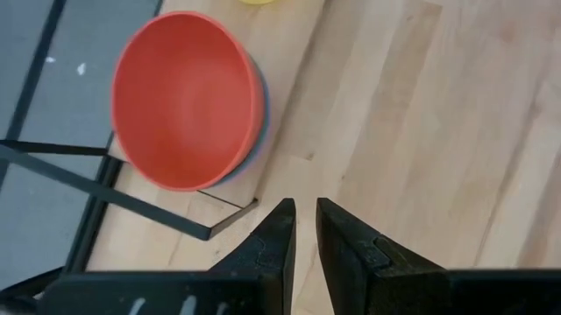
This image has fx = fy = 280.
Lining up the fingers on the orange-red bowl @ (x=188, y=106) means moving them 11.5 centimetres left and 0.5 centimetres up.
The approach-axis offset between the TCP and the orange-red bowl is 21.6 centimetres.
